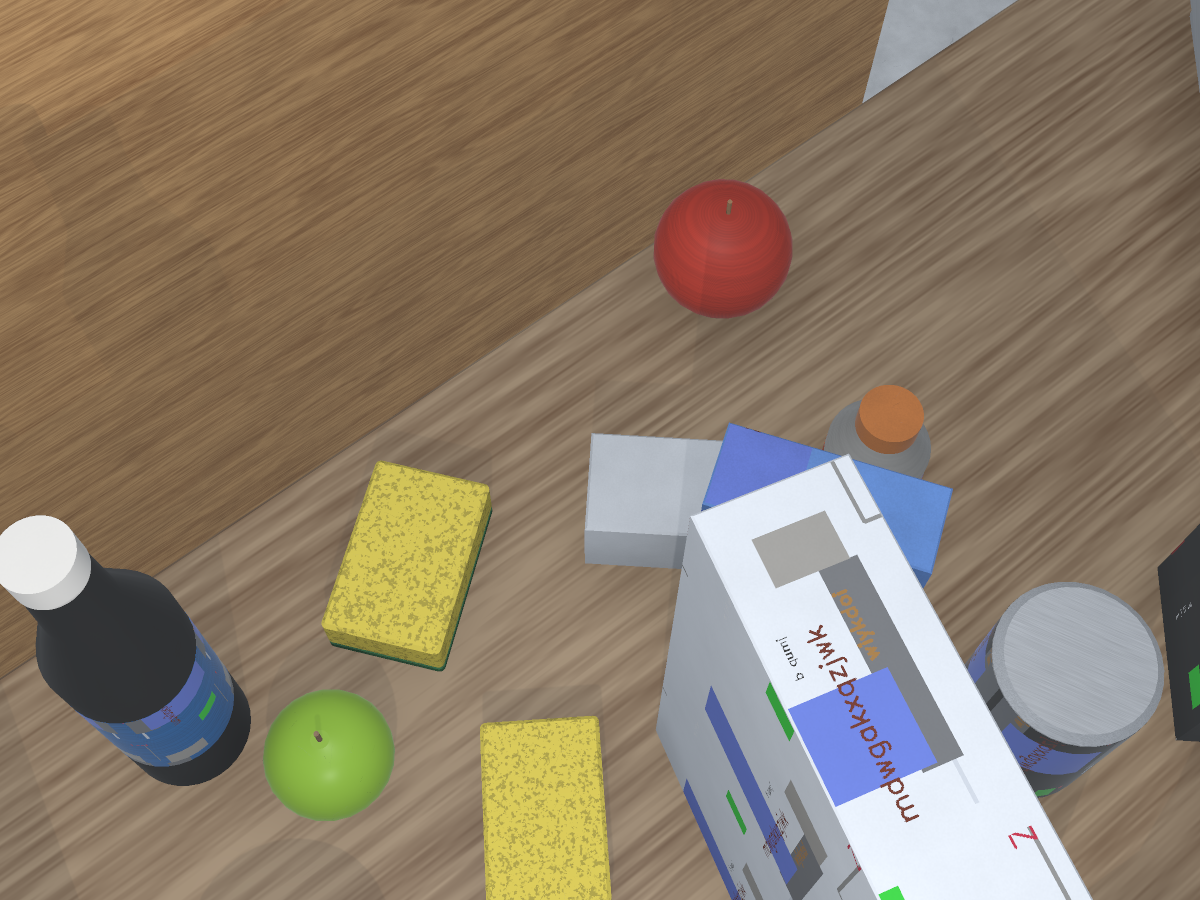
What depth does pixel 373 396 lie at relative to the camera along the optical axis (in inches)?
58.98

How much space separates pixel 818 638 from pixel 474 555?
0.317 metres

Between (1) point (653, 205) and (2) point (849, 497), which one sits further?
(1) point (653, 205)

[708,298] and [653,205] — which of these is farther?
[653,205]

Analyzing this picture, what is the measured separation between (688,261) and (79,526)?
0.756m

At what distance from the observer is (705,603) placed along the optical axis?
1.706 feet

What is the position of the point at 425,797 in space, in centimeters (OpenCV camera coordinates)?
(-8.5, 16.9, 72.4)

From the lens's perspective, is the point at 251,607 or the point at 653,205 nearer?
the point at 251,607

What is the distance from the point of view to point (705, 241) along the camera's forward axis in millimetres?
785

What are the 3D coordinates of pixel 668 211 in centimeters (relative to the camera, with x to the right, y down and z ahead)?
(3.7, -12.9, 80.7)

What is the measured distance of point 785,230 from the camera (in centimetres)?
80.1

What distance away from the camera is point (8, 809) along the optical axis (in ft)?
2.363

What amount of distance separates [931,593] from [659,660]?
14.6 centimetres

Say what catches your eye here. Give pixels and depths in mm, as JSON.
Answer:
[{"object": "can", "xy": [1067, 679], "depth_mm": 639}, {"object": "bottle", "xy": [125, 655], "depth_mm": 586}]

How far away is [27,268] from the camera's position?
1032 millimetres

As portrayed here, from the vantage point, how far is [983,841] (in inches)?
17.62

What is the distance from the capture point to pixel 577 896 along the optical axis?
0.678 m

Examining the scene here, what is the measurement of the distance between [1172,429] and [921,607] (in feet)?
1.308
